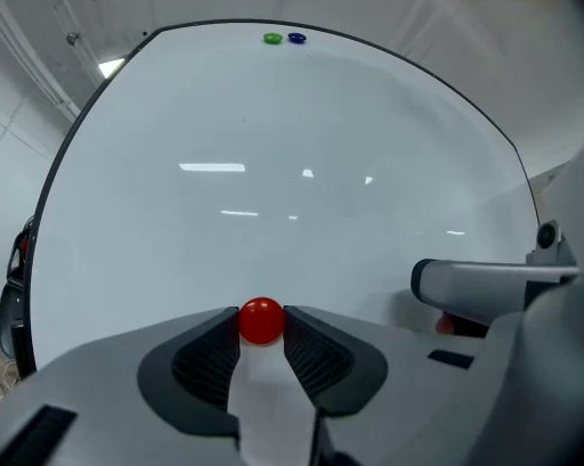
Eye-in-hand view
[request] is the camera less than 20 centimetres away from point x=293, y=186
True or false?
[reply] True
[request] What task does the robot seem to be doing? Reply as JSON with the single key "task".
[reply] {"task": "moving a small round object at a whiteboard"}
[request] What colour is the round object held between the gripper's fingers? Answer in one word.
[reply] Red
[request] Need depth of the red magnet seen at x=262, y=320 from the camera.
[reply] Maybe 11.3 centimetres.
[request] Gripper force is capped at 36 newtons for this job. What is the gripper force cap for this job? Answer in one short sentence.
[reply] The gripper force is capped at 36 newtons.
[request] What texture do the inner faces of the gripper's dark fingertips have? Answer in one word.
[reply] Ridged
